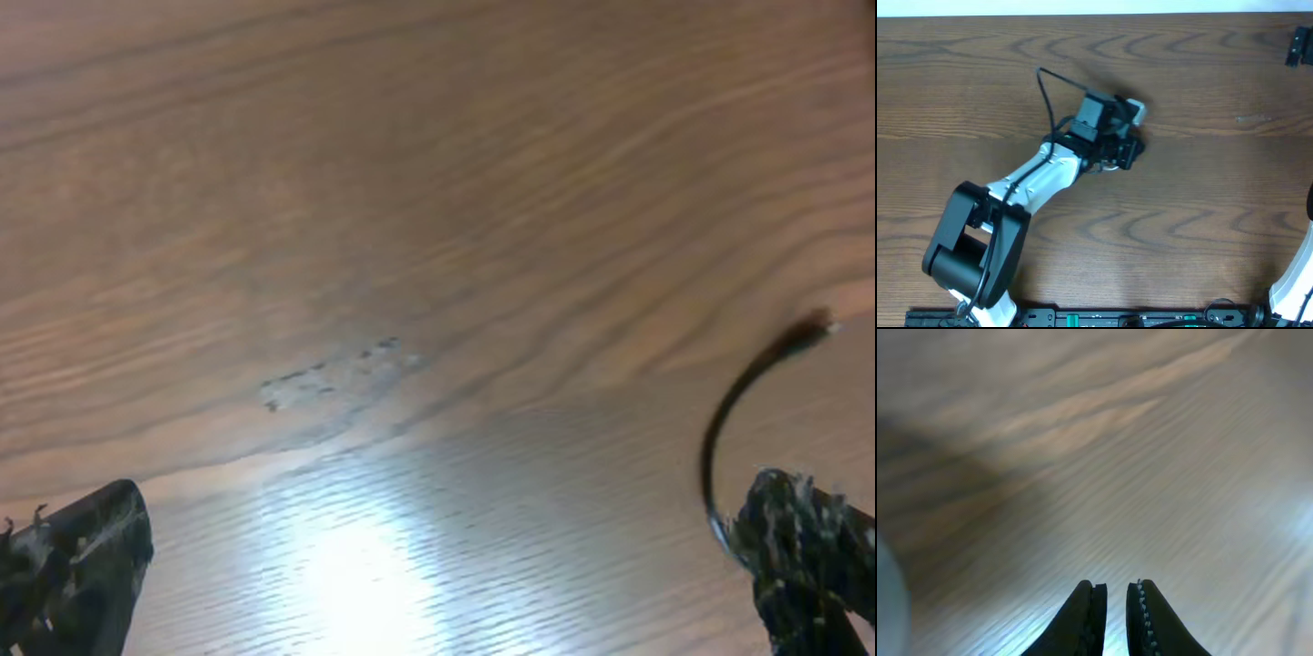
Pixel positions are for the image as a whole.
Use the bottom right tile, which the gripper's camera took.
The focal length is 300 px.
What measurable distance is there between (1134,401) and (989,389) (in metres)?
0.09

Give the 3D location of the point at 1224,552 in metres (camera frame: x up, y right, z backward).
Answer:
(-0.042, 0.092, -0.202)

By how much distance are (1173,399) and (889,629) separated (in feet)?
0.69

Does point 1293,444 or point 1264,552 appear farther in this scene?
point 1293,444

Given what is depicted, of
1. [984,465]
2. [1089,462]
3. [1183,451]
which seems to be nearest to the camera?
[984,465]

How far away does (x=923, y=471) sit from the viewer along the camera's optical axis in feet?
0.49

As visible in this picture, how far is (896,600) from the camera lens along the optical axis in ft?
0.44

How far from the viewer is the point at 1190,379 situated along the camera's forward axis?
0.22 metres

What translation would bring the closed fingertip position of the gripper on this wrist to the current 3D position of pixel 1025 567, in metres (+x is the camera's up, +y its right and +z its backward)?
(-0.005, -0.042, -0.061)

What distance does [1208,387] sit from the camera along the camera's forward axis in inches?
8.97

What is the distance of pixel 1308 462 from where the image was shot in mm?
256

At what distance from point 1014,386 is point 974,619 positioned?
4.91 inches

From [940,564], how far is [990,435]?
0.07 m

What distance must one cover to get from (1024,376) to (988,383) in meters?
0.02

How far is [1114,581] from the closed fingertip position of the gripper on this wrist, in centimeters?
7.8

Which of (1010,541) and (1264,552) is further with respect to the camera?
(1264,552)

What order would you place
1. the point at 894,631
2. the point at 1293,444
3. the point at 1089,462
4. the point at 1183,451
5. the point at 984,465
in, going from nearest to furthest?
the point at 894,631, the point at 984,465, the point at 1089,462, the point at 1183,451, the point at 1293,444

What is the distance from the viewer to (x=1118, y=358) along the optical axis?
202 mm

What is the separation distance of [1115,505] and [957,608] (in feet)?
0.32

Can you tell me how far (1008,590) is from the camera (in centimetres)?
15.1

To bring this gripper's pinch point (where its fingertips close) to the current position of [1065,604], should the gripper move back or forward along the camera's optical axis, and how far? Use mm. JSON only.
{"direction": "back", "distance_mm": 19}

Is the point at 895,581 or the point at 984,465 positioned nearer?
the point at 895,581

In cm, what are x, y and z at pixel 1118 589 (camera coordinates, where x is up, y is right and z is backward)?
(-5.6, 1.4, -17.1)

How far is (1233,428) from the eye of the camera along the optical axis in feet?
0.75

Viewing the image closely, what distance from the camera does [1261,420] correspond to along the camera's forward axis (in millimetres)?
243

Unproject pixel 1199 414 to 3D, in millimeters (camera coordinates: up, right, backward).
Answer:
(60, 80, -219)

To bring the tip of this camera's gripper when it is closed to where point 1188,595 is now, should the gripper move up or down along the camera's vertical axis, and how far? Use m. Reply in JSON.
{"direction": "down", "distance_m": 0.033}
